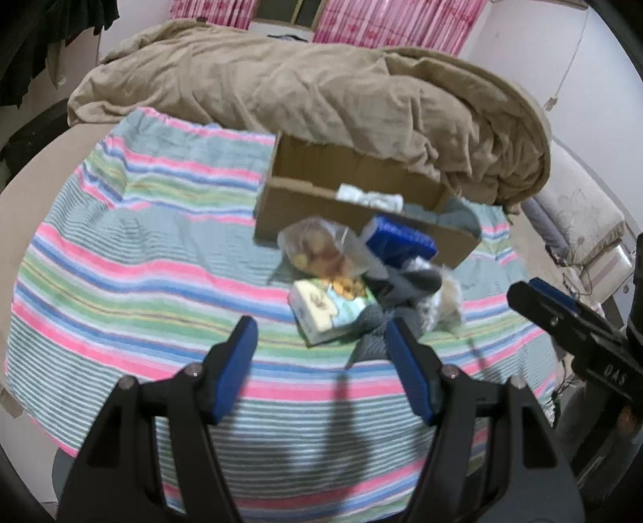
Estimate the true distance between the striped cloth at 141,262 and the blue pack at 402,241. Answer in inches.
Roughly 9.4 inches

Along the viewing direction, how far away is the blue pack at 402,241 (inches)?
Roughly 8.5 inches

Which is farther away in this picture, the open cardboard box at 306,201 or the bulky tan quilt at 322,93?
The bulky tan quilt

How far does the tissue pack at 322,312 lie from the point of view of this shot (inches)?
Roughly 6.8 inches

